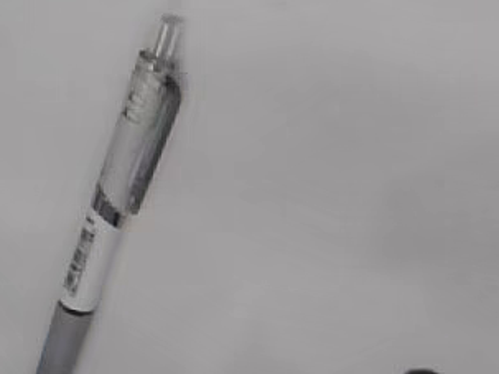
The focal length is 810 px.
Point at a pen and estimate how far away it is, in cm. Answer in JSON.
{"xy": [155, 94], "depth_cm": 23.3}
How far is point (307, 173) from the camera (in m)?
0.247
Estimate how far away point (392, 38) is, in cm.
23.2
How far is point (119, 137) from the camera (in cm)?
23.9
